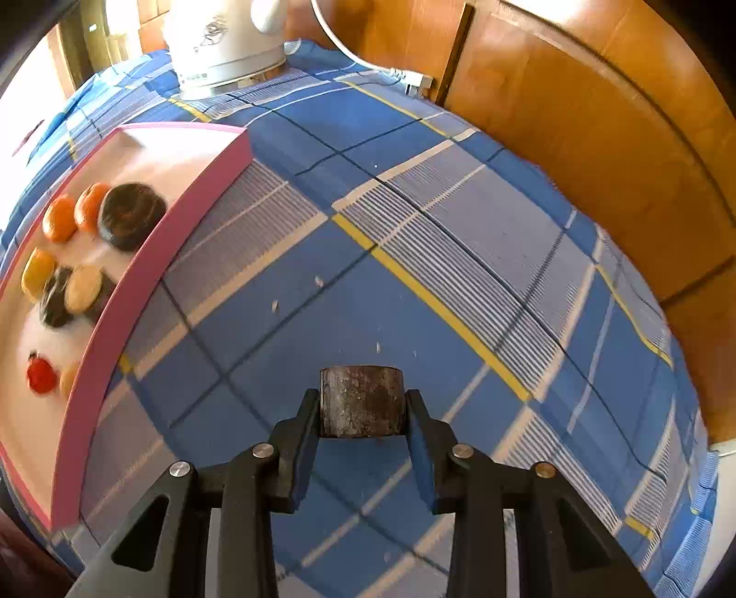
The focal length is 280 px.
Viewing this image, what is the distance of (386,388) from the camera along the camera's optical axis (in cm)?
10.4

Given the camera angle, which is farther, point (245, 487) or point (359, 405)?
point (359, 405)

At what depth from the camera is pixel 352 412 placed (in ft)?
0.32

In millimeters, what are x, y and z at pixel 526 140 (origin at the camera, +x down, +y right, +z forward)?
(-204, 186, 232)

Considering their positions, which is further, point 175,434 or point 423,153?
point 423,153

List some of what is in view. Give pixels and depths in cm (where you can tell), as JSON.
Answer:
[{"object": "pink tray", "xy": [152, 258], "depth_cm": 12.3}, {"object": "checked cloth", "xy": [460, 258], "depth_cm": 17.1}, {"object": "wooden wall", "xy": [598, 115]}]

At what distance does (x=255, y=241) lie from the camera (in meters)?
0.16

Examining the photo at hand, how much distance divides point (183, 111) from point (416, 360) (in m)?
0.36

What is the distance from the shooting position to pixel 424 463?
78mm

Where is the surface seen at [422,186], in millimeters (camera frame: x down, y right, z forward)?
(-100, 45, 190)

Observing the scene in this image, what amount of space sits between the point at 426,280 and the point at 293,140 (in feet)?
0.52

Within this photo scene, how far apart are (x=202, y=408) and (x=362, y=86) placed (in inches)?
13.75

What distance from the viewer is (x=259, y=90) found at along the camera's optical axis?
229mm

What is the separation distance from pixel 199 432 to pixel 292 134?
226 mm

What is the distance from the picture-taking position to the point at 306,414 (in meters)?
0.10

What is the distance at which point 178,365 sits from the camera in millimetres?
127

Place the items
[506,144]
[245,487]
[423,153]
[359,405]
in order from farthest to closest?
1. [506,144]
2. [423,153]
3. [359,405]
4. [245,487]

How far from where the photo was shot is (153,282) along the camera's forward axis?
133 mm
